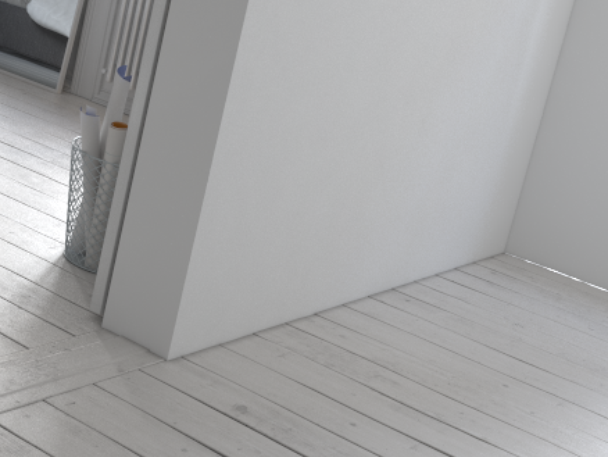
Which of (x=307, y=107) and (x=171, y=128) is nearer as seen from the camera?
(x=171, y=128)

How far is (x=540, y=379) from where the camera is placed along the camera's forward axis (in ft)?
12.3

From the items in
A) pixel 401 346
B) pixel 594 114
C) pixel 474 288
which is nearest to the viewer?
pixel 401 346

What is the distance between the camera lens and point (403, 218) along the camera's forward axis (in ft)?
13.6

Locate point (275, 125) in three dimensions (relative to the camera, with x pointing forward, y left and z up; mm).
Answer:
(3228, 74, 269)

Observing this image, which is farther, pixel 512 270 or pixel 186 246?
pixel 512 270

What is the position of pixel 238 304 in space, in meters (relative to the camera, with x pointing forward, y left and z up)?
(3.38, 0.18, -0.21)

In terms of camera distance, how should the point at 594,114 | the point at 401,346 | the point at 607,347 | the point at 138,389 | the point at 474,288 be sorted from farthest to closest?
the point at 594,114 > the point at 474,288 > the point at 607,347 > the point at 401,346 > the point at 138,389

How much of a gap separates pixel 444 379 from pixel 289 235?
1.92 feet

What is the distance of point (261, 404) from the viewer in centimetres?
305

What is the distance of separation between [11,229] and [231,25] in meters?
1.26

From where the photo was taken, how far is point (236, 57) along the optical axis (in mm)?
2961

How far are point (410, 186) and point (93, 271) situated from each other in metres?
1.10

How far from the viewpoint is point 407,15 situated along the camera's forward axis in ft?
12.0

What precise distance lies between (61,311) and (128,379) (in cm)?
40

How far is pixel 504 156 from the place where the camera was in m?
4.77

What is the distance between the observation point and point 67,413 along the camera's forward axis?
108 inches

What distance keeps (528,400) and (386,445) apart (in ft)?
2.23

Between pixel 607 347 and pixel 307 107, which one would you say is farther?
pixel 607 347

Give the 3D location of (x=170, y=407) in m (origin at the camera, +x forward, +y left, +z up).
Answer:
(2.90, 0.31, -0.42)

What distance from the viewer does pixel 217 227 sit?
10.3 feet

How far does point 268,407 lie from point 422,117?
133cm

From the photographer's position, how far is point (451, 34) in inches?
157
